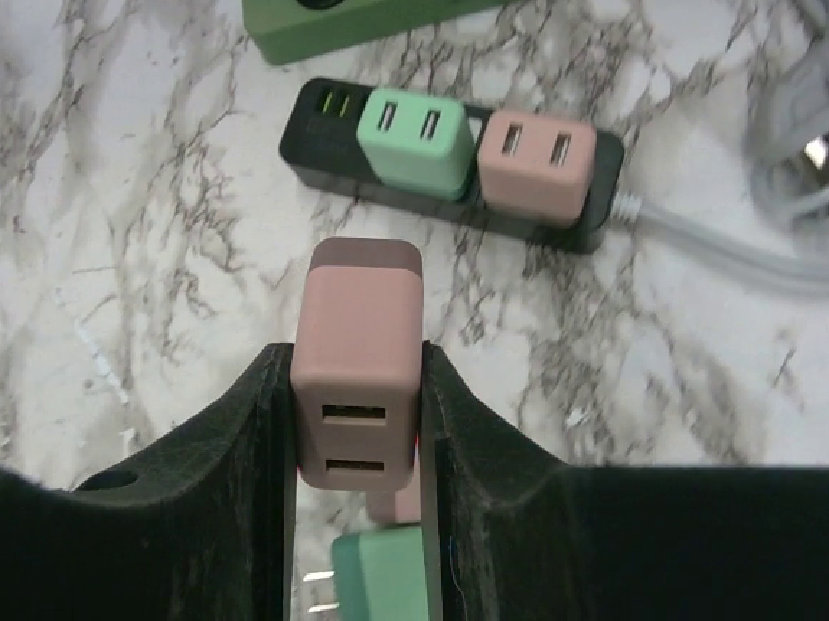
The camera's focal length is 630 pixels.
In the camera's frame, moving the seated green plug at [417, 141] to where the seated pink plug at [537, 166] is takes 42 millimetres right, 12 millimetres down and 14 millimetres back.
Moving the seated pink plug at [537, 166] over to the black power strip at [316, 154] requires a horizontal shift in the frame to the left.
